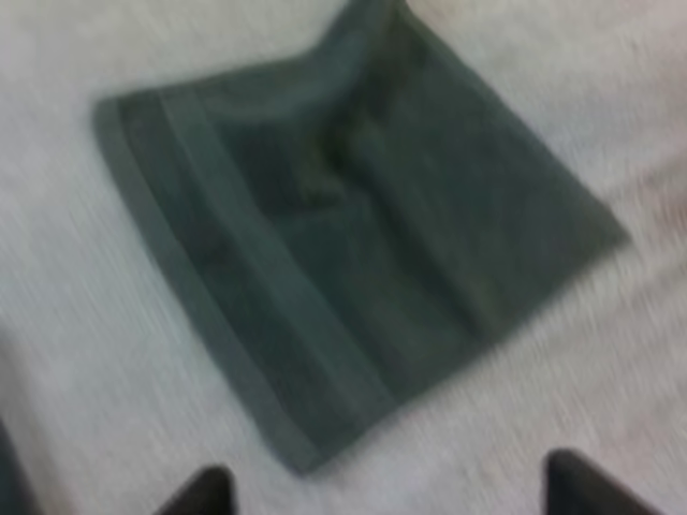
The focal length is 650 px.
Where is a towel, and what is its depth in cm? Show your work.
Pixel: (354, 226)
Edges: (259, 66), (465, 364)
Apparent size = √((465 - 259)² + (364 - 66)²) = 362 px
Real size ≈ 22.7 cm
Depth = focal length × real size / apparent size = 650 × 22.7 / 362 = 40.8 cm
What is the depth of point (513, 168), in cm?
42.7
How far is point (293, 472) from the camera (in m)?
0.326
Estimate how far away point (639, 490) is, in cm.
35.8
